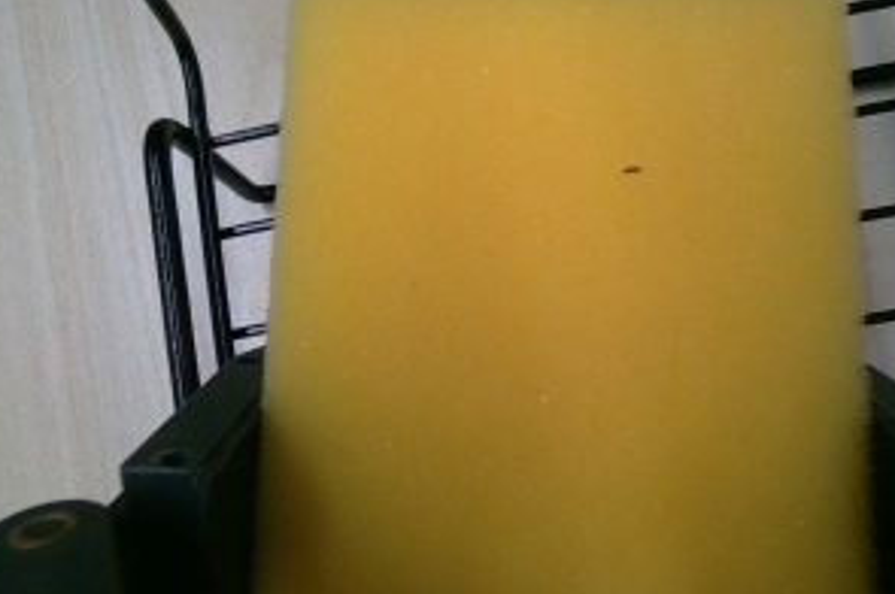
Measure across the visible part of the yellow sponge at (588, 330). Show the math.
Real size ≈ 6.1 cm
Edge pixels: (271, 330), (857, 330)
Size in pixels = 857 − 271 = 586 px
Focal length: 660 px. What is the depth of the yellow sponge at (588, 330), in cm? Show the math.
Distance = focal length × real size ÷ size in pixels = 660 × 6.1 ÷ 586 = 6.9 cm
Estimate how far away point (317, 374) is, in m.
0.067
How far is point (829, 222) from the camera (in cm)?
6.8
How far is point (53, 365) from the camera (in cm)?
15.3
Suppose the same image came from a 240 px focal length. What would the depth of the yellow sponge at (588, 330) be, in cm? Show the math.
Distance = focal length × real size ÷ size in pixels = 240 × 6.1 ÷ 586 = 2.5 cm
